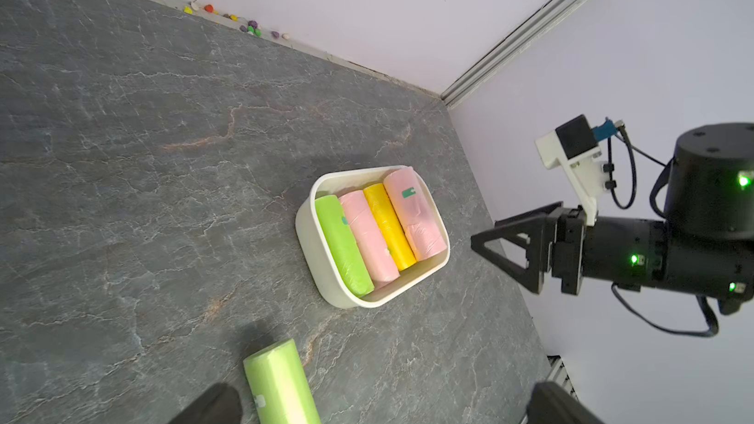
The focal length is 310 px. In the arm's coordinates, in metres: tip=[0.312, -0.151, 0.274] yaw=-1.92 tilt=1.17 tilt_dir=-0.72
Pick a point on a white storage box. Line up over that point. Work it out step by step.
White storage box: pixel (342, 182)
Spot straight below the gripper: (178, 421)
Gap right in the image ≈ 0.099 m
Gap up in the image ≈ 0.249 m
Image right, in the arm's axes = (cos(yaw), sin(yaw)) = (cos(-1.92), sin(-1.92)) = (-0.342, -0.940)
Image up, in the arm's axes = (-sin(yaw), cos(yaw)) = (0.940, -0.342)
Move = gap right × image right + gap up × image up = 0.099 × (-0.342, -0.940) + 0.249 × (0.940, -0.342) = (0.200, -0.178) m
Target = tip + move = (0.312, -0.151) + (0.200, -0.178) = (0.512, -0.329) m
Distance to move = √(0.200² + (-0.178)²) = 0.268 m
Lined up to begin with (within 0.02 m)? 0.268 ≥ 0.02, so no
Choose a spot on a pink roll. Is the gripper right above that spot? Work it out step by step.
Pink roll: pixel (379, 262)
Spot straight below the gripper: (178, 421)
Gap right in the image ≈ 0.174 m
Gap up in the image ≈ 0.170 m
Image right, in the arm's axes = (cos(yaw), sin(yaw)) = (cos(-1.92), sin(-1.92)) = (-0.342, -0.940)
Image up, in the arm's axes = (-sin(yaw), cos(yaw)) = (0.940, -0.342)
Move = gap right × image right + gap up × image up = 0.174 × (-0.342, -0.940) + 0.170 × (0.940, -0.342) = (0.100, -0.222) m
Target = tip + move = (0.312, -0.151) + (0.100, -0.222) = (0.412, -0.373) m
Distance to move = √(0.100² + (-0.222)²) = 0.243 m
Lined up (within 0.02 m)? 0.243 ≥ 0.02, so no
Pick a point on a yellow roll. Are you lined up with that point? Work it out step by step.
Yellow roll: pixel (376, 195)
Spot straight below the gripper: (178, 421)
Gap right in the image ≈ 0.158 m
Gap up in the image ≈ 0.259 m
Image right, in the arm's axes = (cos(yaw), sin(yaw)) = (cos(-1.92), sin(-1.92)) = (-0.342, -0.940)
Image up, in the arm's axes = (-sin(yaw), cos(yaw)) = (0.940, -0.342)
Move = gap right × image right + gap up × image up = 0.158 × (-0.342, -0.940) + 0.259 × (0.940, -0.342) = (0.189, -0.237) m
Target = tip + move = (0.312, -0.151) + (0.189, -0.237) = (0.501, -0.388) m
Distance to move = √(0.189² + (-0.237)²) = 0.303 m
Lined up (within 0.02 m)? 0.303 ≥ 0.02, so no
